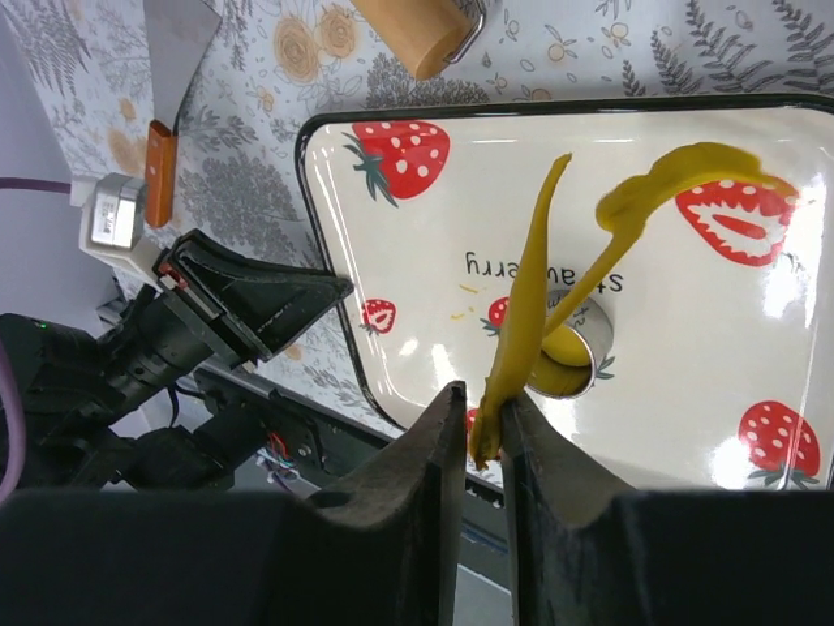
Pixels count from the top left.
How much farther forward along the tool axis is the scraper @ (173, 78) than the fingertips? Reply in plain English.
Along the tool axis, the scraper @ (173, 78) sits beyond the tool tip by 34.4 centimeters.

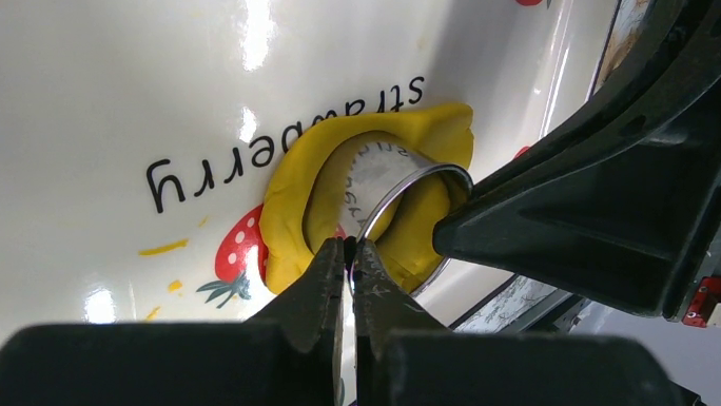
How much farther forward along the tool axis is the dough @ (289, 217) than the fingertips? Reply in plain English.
Along the tool axis, the dough @ (289, 217) sits beyond the tool tip by 1.1 centimeters.

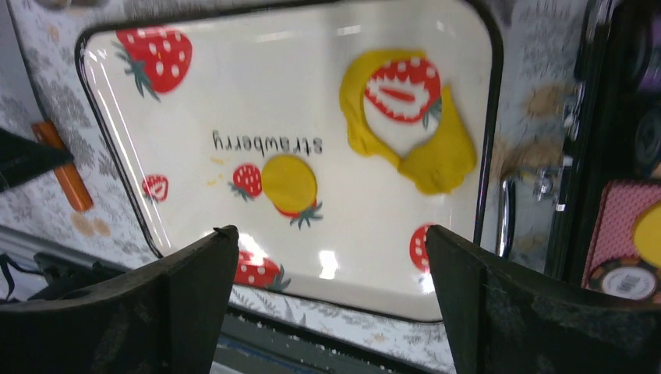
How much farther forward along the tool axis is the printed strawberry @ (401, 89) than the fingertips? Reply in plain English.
Along the tool axis, the printed strawberry @ (401, 89) sits beyond the tool tip by 11.8 centimeters.

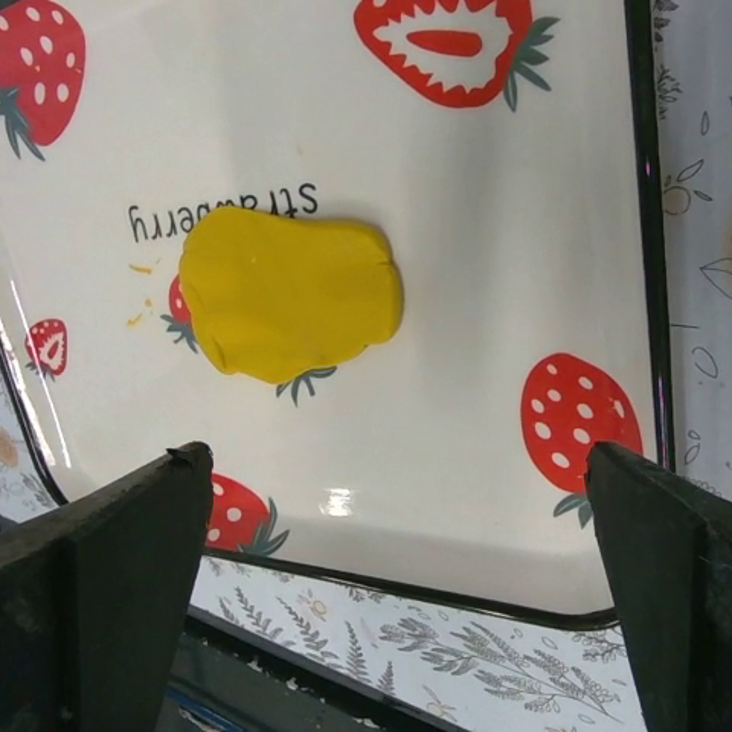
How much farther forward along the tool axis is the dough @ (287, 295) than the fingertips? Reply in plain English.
Along the tool axis, the dough @ (287, 295) sits beyond the tool tip by 11.2 centimeters.

